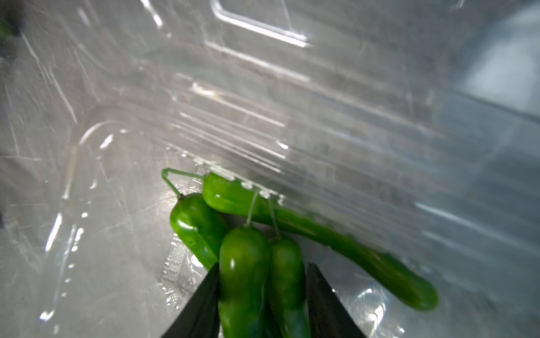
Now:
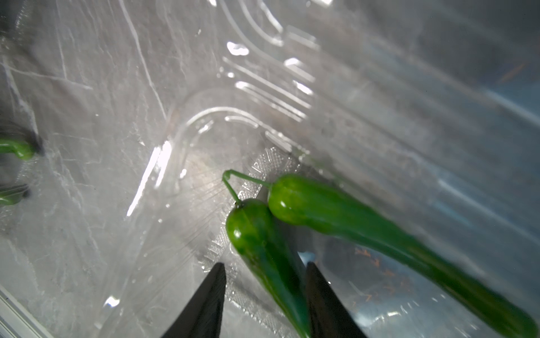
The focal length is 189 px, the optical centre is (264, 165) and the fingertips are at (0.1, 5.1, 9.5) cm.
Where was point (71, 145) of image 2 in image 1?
[26, 213]
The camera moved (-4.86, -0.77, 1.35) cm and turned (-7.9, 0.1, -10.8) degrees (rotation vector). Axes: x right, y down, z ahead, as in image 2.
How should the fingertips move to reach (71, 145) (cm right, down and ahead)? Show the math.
Same point in image 1: (26, 213)
Lens distortion: small
Corrected for the turn = (26, 213) rotated by (7.9, -0.1, 10.8) degrees = (25, 142)
Parallax in x = 25 - 71 = -46 px
Pixels from centre = 25 - 264 = -239 px
Depth = (focal length * move right - pixels from centre * move ahead) / parallax = (189 * (-4.86) - (-239) * 1.35) / (-46) = (-918.54 - (-322.65)) / (-46) = -595.89 / (-46) = 13.0 cm
Right of the camera ~ -13.3 cm
Down from the camera ~ -1.2 cm
From the fingertips = (right, down, depth) - fingertips = (-13.3, -1.2, 13.0) - (0.1, 5.1, 9.5) = (-13.4, -6.3, 3.5) cm
Between the fingers? no
